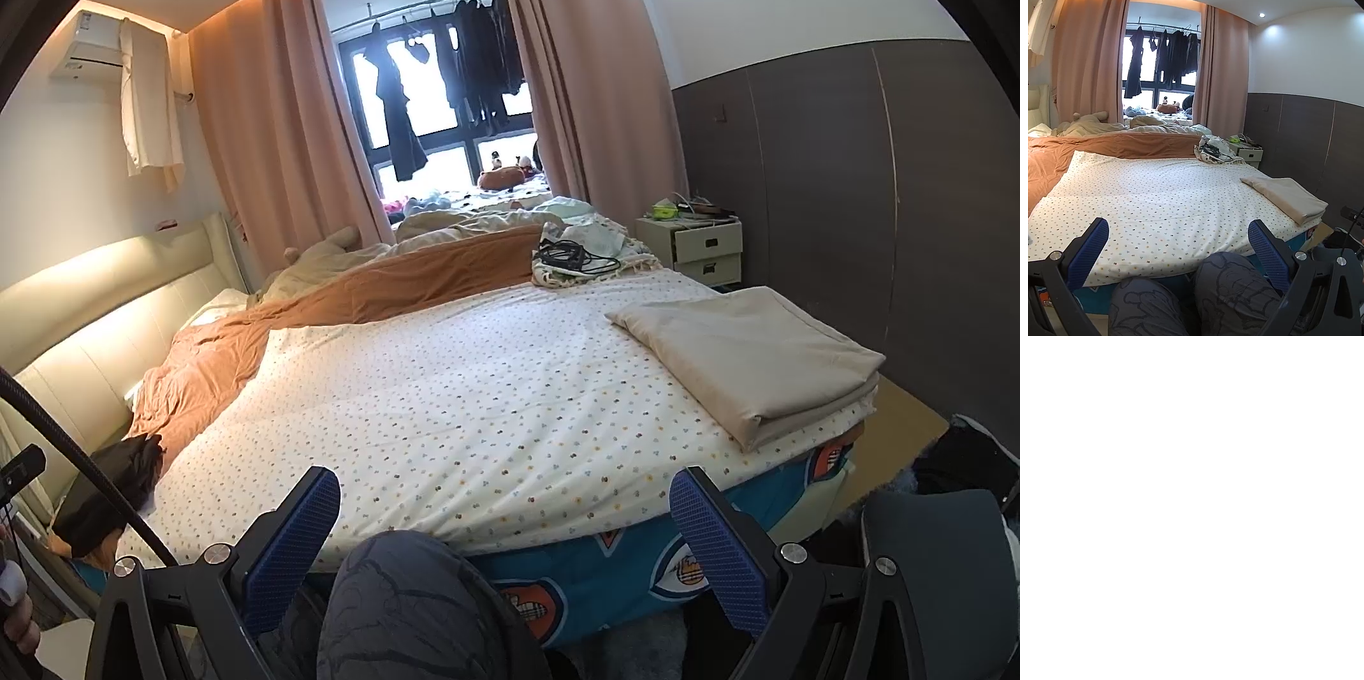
1. depth check: the orange duvet located at <1068, 155> vs the point at <1130, 276>, which is farther
The orange duvet located at <1068, 155>
2. What's nearer the camera in this picture, the point at <1199, 116> or the white dotted sheet located at <1161, 194>?
The white dotted sheet located at <1161, 194>
3. how far is it the point at <1199, 116> to the orange duvet located at <1068, 155>
I need it in centimeters.
Approximately 152.0 centimeters
4. i need the depth for the point at <1310, 172>
I need it in centimeters.
Approximately 139.4 centimeters
5. Quick one: depth of the folded beige cloth located at <1286, 196> (centimeters)?
Approximately 65.6 centimeters
